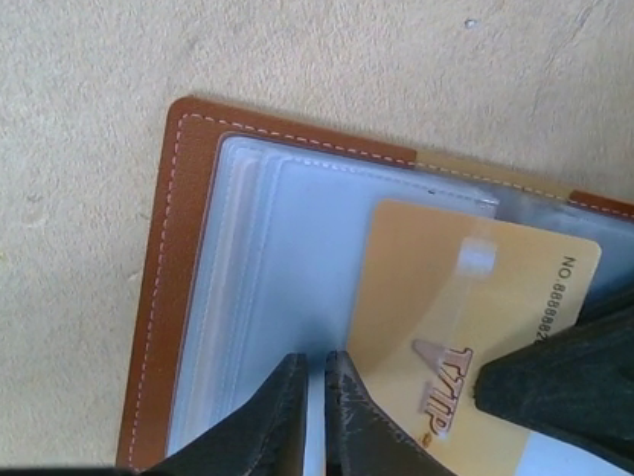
**How far away from the viewer does pixel (186, 136) sit?
a: 5 inches
b: 11 inches**
a

**What's the z-distance of pixel (29, 84) from the camera?
a: 5 inches
b: 10 inches**
a

**Give an estimate of the distance between pixel (29, 84) and pixel (98, 322).
a: 7 inches
b: 3 inches
c: 5 inches
d: 2 inches**
d

**Pixel (310, 110) — depth?
a: 2 inches
b: 3 inches
c: 6 inches**
c

**How far is pixel (113, 388) away from pixel (186, 136)?
a: 5 inches
b: 8 inches
c: 3 inches
d: 2 inches**
c

**Distance of pixel (98, 322) from the lens?
a: 1 inch
b: 4 inches
c: 6 inches
d: 2 inches**
c

**Depth estimate for pixel (40, 167), please.
a: 3 inches
b: 5 inches**
b

